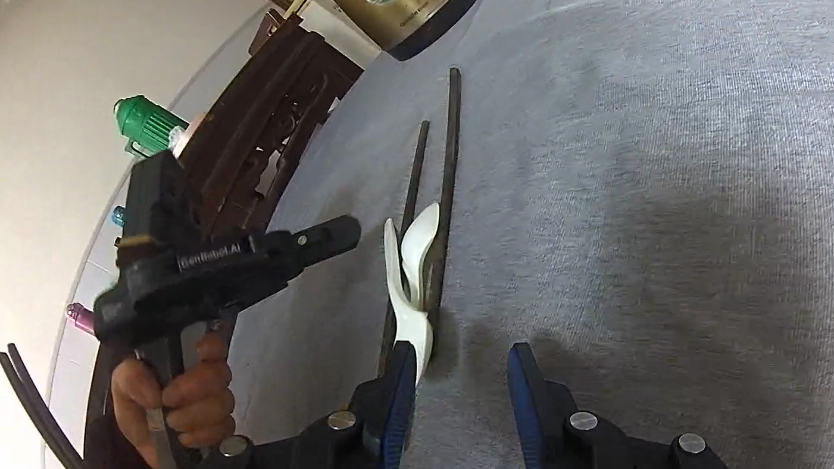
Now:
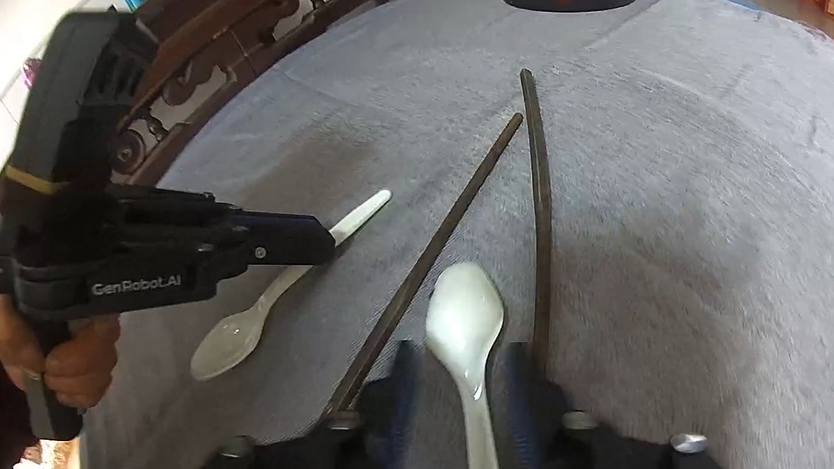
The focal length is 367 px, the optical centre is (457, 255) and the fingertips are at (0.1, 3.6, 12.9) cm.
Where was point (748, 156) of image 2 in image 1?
[573, 26]
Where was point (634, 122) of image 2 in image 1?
[494, 69]
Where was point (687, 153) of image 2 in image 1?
[531, 58]
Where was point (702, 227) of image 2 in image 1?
[553, 88]
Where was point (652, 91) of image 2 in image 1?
[500, 43]
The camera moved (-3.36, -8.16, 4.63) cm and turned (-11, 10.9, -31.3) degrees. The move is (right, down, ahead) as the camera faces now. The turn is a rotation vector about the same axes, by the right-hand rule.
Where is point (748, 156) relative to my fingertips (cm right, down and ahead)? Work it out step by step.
In image 1: (573, 26)
Lens distortion: significant, but it mostly cancels in the depth
Corrected for the turn = (573, 26) rotated by (11, -10.9, 31.3) degrees = (637, 26)
Parallax in y = 26 − 156 = -130 px
Pixels from centre = 26 − 255 = -229 px
Depth = (focal length × move down − pixels from centre × move ahead) ÷ parallax = (367 × (-8.16) − (-229) × 4.63) ÷ (-130) = (-2994.72 − (-1060.27)) ÷ (-130) = -1934.45 ÷ (-130) = 14.9 cm
Right of the camera ≈ 16.0 cm
Down from the camera ≈ -5.4 cm
From the fingertips = (right, down, depth) − fingertips = (16.0, -5.4, 14.9) − (0.1, 3.6, 12.9) = (15.9, -9.0, 2.0) cm
Between the fingers? no
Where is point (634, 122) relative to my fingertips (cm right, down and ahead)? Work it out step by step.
In image 1: (494, 69)
Lens distortion: significant, but it mostly cancels in the depth
Corrected for the turn = (494, 69) rotated by (11, -10.9, 31.3) degrees = (547, 14)
Parallax in y = 14 − 122 = -108 px
Pixels from centre = 14 − 255 = -241 px
Depth = (focal length × move down − pixels from centre × move ahead) ÷ parallax = (367 × (-8.16) − (-241) × 4.63) ÷ (-108) = (-2994.72 − (-1115.83)) ÷ (-108) = -1878.89 ÷ (-108) = 17.4 cm
Right of the camera ≈ 9.7 cm
Down from the camera ≈ -7.2 cm
From the fingertips = (right, down, depth) − fingertips = (9.7, -7.2, 17.4) − (0.1, 3.6, 12.9) = (9.6, -10.8, 4.5) cm
Between the fingers? no
